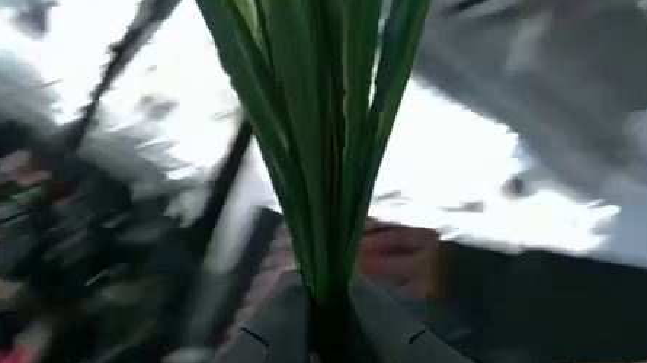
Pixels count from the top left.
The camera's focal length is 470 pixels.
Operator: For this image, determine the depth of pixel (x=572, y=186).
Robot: Depth: 3.90 metres.
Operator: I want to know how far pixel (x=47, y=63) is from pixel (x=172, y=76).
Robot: I get 1.19 metres.
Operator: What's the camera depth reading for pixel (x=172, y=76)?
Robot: 3.86 metres, roughly.
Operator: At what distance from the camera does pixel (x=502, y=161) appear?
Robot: 3.89 metres or so.
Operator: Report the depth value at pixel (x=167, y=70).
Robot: Approximately 3.85 metres.
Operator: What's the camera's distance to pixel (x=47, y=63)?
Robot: That's 3.97 metres.
